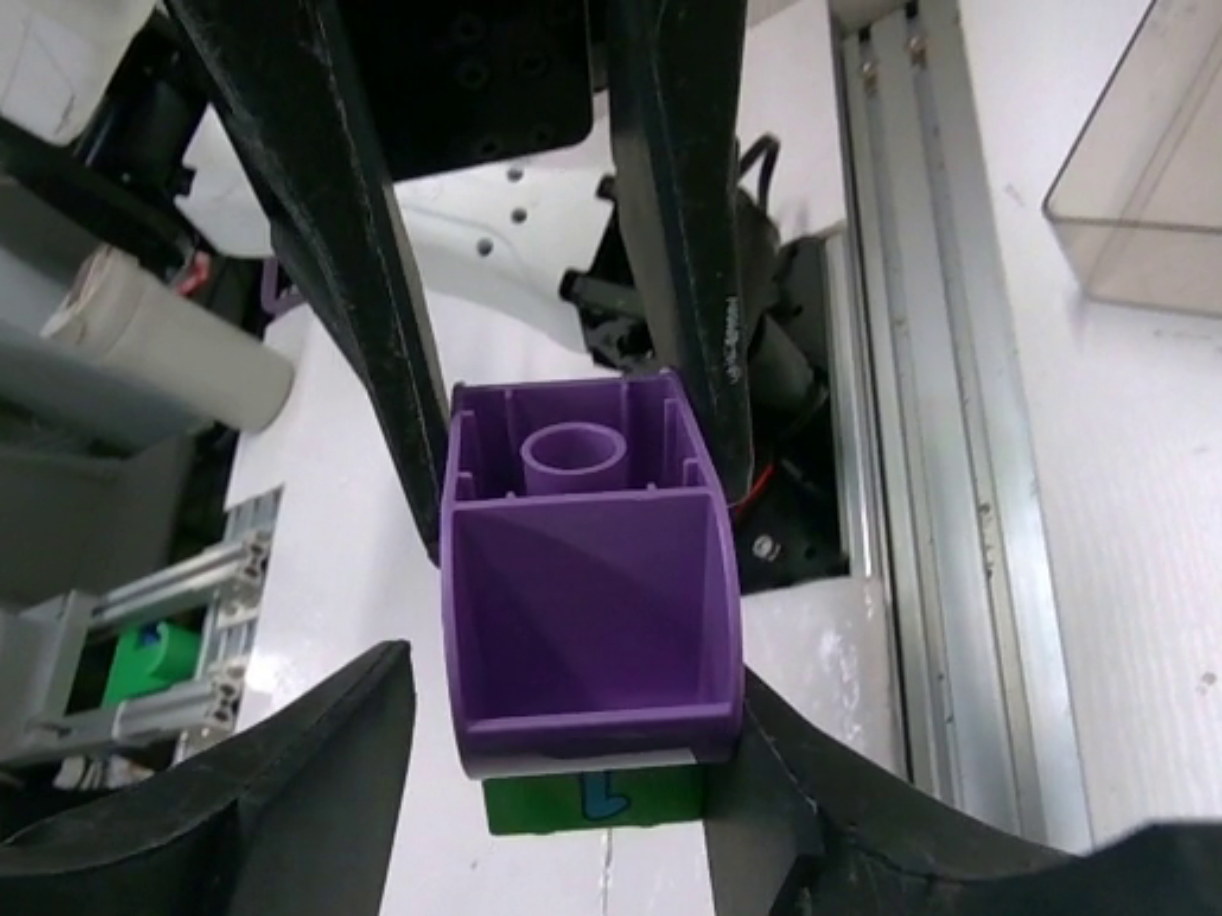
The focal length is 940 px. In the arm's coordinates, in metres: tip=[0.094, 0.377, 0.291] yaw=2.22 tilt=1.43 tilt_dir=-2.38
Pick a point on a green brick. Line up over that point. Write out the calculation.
Green brick: pixel (637, 798)
Spot straight below the gripper: (1027, 894)
Offset right in the image ~ 0.020 m (measured in the arm's xy plane; from this camera angle, the point appears left of the landing spot)
Offset up in the image ~ -0.025 m (measured in the arm's xy plane; from this camera angle, the point appears above the landing spot)
Image right, in the arm's axes = (cos(yaw), sin(yaw)) = (cos(2.22), sin(2.22)) = (-0.605, 0.797)
Image up, in the arm's axes = (-sin(yaw), cos(yaw)) = (-0.797, -0.605)
Move = offset right * image right + offset up * image up = 0.020 * (-0.605, 0.797) + (-0.025) * (-0.797, -0.605) = (0.008, 0.031) m
Target = tip + move = (0.094, 0.377) + (0.008, 0.031) = (0.102, 0.408) m
Distance to move = sqrt(0.008**2 + 0.031**2) = 0.032 m
Already lined up (within 0.02 m)? 0.032 >= 0.02, so no
